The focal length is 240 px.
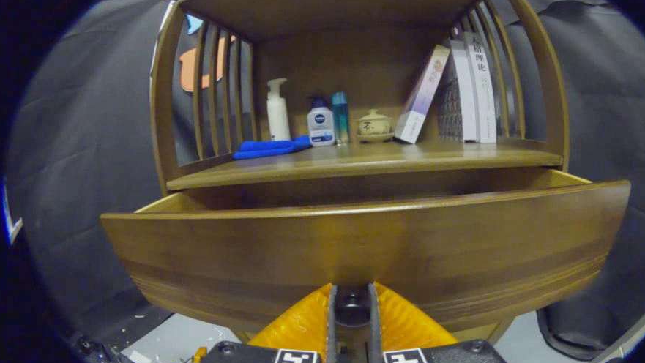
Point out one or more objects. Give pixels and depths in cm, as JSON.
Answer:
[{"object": "small dark round knob", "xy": [353, 307], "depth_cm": 11.0}, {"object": "wooden countertop", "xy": [376, 159], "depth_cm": 24.6}, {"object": "blue cloth", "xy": [270, 147], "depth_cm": 46.8}]

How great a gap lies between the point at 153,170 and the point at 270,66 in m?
0.822

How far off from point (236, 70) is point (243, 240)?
52.1 centimetres

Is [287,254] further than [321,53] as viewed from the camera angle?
No

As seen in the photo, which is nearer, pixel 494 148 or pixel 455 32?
pixel 494 148

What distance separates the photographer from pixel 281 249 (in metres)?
0.136

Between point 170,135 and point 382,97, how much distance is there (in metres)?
0.470

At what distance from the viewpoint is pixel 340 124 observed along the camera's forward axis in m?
0.540

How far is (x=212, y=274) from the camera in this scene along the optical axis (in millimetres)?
153

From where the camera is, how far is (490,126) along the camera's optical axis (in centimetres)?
34.6

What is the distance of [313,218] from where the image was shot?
0.128 metres

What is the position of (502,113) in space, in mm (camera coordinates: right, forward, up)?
(316, 314, 150)

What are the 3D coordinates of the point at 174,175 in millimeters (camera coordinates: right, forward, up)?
(-227, 307, 14)

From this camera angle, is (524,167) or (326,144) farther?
(326,144)

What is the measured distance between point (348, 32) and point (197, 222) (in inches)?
24.21

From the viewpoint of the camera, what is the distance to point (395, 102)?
529mm

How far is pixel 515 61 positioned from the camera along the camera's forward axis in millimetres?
232

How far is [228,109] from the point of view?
0.461m
